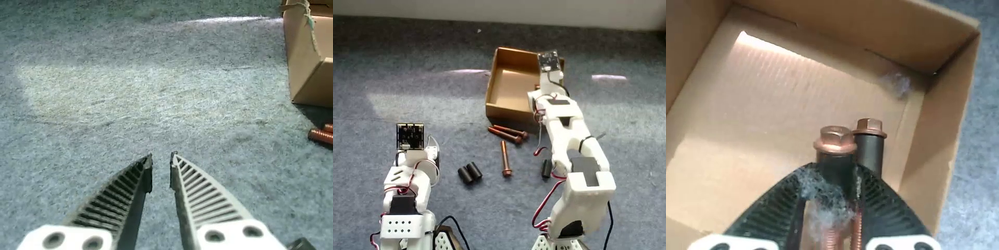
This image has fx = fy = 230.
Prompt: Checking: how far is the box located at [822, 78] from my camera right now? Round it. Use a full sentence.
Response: The z-distance from the camera to the box located at [822, 78] is 0.16 metres.

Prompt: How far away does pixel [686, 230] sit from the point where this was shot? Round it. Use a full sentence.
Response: In this image, the depth of pixel [686, 230] is roughly 0.13 metres.

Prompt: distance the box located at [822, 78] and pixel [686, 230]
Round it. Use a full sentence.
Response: The distance of the box located at [822, 78] from pixel [686, 230] is about 0.12 metres.

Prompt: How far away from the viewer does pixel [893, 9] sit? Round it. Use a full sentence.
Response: The camera sees pixel [893, 9] at a depth of 0.12 metres.

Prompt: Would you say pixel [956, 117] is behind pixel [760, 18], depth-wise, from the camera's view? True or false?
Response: false

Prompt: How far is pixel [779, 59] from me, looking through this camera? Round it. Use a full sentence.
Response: Seen from the camera, pixel [779, 59] lies at a depth of 0.16 metres.

